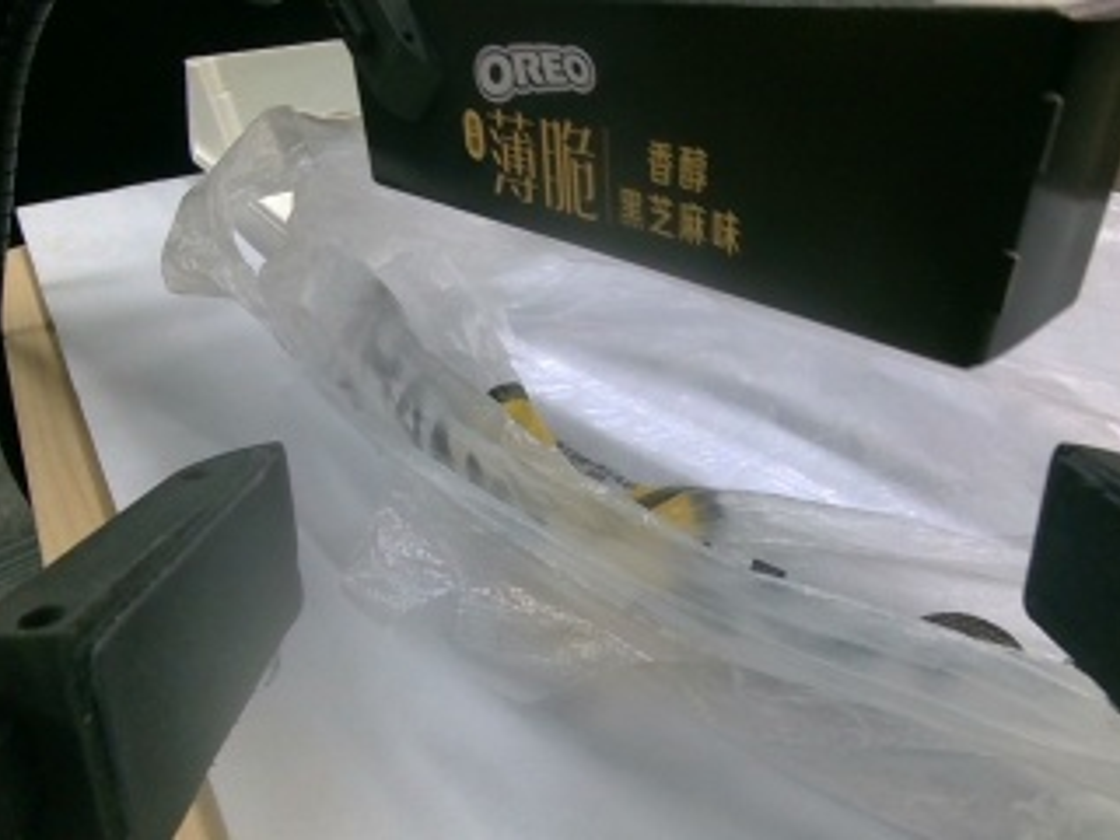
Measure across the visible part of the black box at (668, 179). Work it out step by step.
Physical span ≈ 17.8 cm
Edges: (377, 176), (1112, 184)
Span in pixels = √((1112 - 377)² + (184 - 176)²) = 735 px
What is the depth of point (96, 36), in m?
0.93
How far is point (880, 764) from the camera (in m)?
0.15
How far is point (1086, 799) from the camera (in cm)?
14.3
